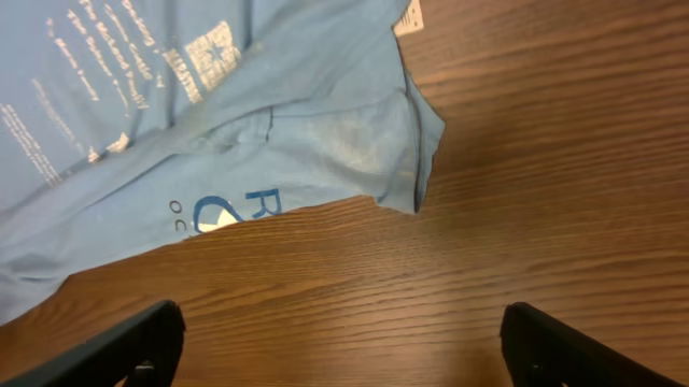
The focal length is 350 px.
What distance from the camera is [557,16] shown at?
226mm

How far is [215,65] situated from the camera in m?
0.301

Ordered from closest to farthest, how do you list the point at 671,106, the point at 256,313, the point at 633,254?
the point at 671,106 → the point at 633,254 → the point at 256,313

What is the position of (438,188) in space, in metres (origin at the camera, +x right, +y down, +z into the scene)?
(0.078, -0.003, 0.280)

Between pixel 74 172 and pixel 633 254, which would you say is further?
pixel 74 172

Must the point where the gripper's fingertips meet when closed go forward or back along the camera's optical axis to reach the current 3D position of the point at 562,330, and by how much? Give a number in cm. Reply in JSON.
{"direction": "back", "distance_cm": 2.2}

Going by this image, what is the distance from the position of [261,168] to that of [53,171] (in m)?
0.265

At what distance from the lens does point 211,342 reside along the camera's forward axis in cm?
40.0

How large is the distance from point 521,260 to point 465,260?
0.043 m

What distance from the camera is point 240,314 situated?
0.376 meters

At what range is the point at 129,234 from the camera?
383 mm

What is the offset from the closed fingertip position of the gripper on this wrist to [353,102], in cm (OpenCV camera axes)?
(1.0, -10.5, 17.8)

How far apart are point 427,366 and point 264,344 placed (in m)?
0.173

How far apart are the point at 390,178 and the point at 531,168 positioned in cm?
10.4

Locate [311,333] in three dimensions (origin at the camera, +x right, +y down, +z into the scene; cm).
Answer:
(-3.0, 14.5, 35.6)

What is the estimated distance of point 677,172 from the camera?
0.232 m

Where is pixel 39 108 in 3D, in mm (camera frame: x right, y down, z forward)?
(-324, -90, 372)

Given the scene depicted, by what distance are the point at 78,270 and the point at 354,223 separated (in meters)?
0.355

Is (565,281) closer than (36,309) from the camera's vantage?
Yes

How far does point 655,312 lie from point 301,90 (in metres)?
0.321

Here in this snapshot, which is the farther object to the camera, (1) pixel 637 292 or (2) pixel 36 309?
(2) pixel 36 309

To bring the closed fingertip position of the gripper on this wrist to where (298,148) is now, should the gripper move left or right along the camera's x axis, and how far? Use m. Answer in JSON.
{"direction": "left", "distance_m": 0.037}

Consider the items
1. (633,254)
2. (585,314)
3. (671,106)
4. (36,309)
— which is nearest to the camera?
(671,106)

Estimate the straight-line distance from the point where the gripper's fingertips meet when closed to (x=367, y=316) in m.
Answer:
0.253

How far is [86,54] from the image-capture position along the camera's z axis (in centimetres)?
33.5

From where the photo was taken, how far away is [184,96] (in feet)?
1.044

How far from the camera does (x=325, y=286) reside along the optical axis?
336 mm
